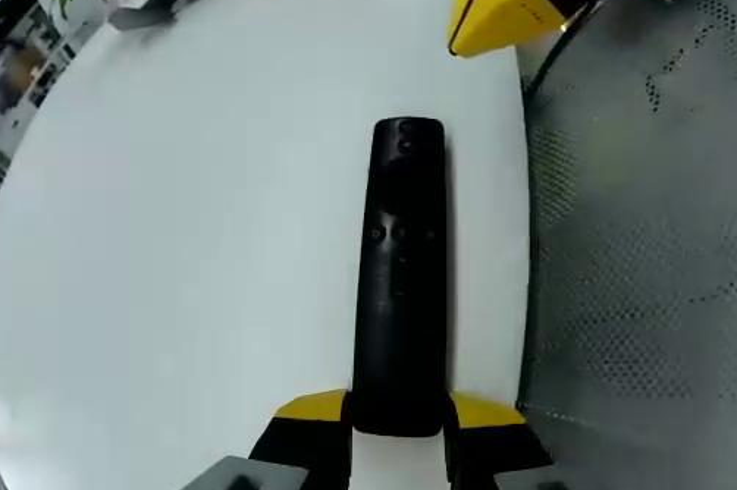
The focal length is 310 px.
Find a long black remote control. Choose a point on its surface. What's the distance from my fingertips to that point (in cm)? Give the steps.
Where the fingertips would meet: pixel (397, 357), depth: about 12.4 cm
Long black remote control: pixel (398, 380), depth: about 10.7 cm
Ahead = object depth - fingertip depth = 10.7 - 12.4 = -1.7 cm
Right of the fingertips: about 0.1 cm
Down from the fingertips: about 0.3 cm
Total distance = sqrt(ahead^2 + right^2 + down^2) = sqrt((-1.7)^2 + 0.1^2 + 0.3^2) = 1.7 cm
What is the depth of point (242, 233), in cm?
15.2
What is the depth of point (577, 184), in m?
0.143
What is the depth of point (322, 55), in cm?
19.9
